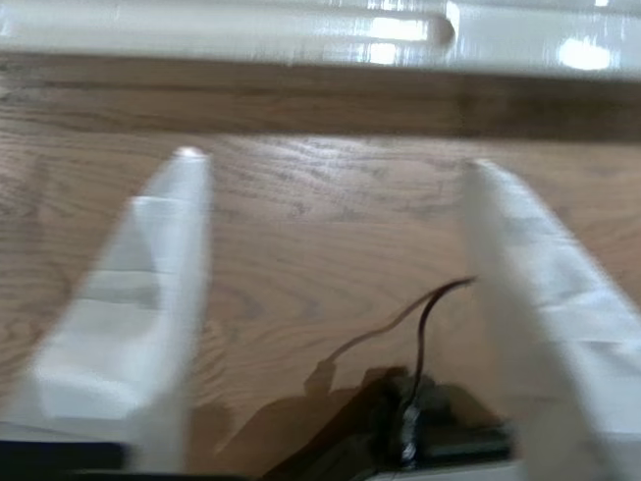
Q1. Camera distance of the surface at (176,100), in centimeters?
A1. 75

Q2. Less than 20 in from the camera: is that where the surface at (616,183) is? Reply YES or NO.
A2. NO

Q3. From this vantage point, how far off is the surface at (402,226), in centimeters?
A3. 84

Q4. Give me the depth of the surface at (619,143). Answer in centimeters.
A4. 89

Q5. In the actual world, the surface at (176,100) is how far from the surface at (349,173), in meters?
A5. 0.23

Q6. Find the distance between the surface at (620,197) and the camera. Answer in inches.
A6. 36

